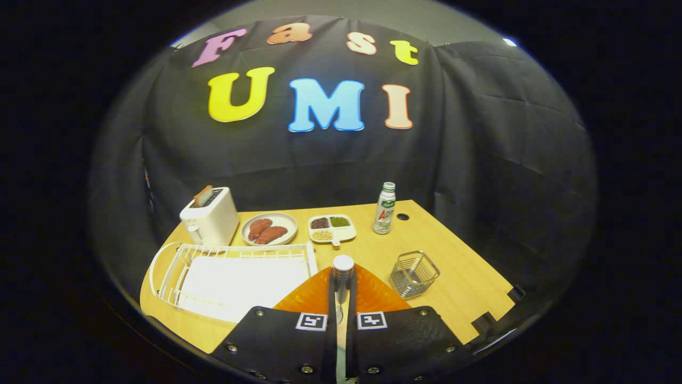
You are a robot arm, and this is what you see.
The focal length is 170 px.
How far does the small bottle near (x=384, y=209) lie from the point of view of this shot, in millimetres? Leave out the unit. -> 535
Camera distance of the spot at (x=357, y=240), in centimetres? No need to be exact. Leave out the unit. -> 54
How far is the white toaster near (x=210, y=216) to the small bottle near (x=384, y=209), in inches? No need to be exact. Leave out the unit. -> 20
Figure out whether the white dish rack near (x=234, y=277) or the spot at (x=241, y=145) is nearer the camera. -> white dish rack near (x=234, y=277)
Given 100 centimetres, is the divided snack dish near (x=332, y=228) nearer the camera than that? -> yes
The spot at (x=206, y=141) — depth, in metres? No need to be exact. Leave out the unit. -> 0.55
